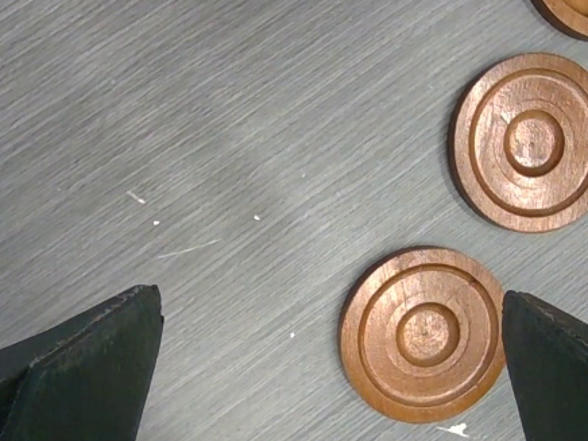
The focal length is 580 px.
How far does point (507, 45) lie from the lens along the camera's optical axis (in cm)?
34.8

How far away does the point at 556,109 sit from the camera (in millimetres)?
347

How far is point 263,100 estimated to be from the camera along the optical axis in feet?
1.097

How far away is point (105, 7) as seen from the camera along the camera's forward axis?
320 millimetres

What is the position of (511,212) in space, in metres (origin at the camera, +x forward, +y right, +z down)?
(0.350, 0.135, -0.005)

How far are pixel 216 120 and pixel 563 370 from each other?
25.9cm

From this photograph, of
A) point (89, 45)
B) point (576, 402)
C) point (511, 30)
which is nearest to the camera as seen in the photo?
point (576, 402)

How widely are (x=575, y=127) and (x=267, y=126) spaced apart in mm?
189

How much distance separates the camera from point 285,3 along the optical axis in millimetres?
330

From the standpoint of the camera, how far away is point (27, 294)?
329mm

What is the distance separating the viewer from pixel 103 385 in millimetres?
116

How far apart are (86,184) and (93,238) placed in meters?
0.030

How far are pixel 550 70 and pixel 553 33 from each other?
0.028 metres

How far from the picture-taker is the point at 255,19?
1.081 ft

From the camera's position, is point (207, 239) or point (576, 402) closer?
point (576, 402)

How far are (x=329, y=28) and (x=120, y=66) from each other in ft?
0.385

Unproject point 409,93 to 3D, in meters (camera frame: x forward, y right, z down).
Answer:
(0.344, 0.069, -0.075)

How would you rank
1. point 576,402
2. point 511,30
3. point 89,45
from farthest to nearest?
point 511,30 > point 89,45 > point 576,402

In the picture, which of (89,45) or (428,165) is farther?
(428,165)

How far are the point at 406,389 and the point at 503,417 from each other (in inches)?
2.98

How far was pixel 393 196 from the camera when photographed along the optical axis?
348 mm

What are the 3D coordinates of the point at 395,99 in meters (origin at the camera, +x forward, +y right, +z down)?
(0.343, 0.061, -0.072)
